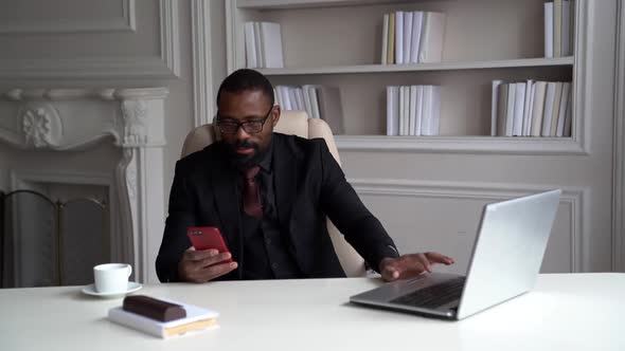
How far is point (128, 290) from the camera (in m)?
1.745
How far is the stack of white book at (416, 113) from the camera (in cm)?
342.4
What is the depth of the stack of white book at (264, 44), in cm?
369.1
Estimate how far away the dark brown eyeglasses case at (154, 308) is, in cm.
149.3
